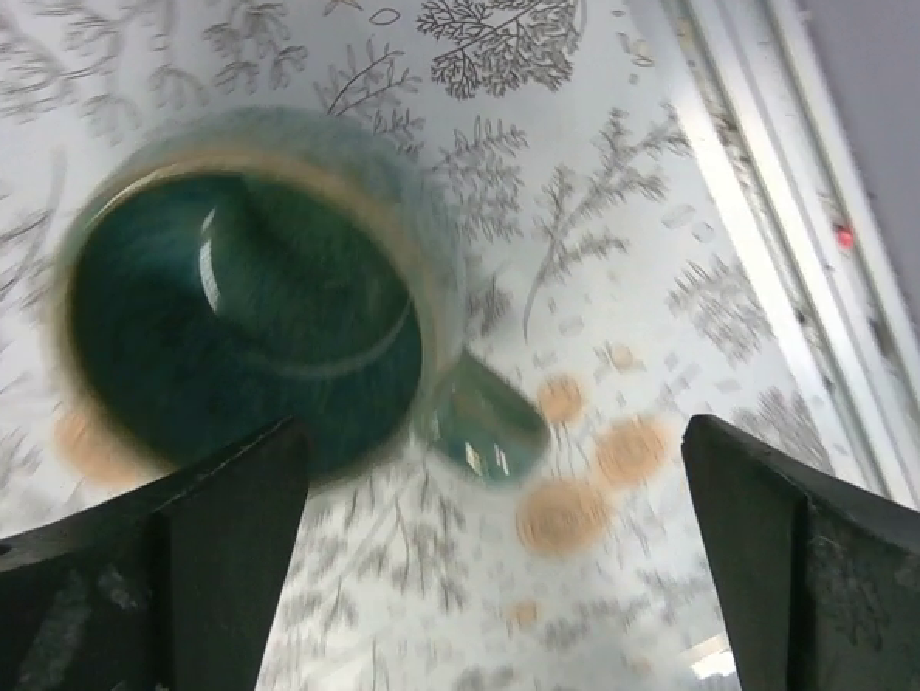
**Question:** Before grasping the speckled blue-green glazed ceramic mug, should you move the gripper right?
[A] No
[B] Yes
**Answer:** A

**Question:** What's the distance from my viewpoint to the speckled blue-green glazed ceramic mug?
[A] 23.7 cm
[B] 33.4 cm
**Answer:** A

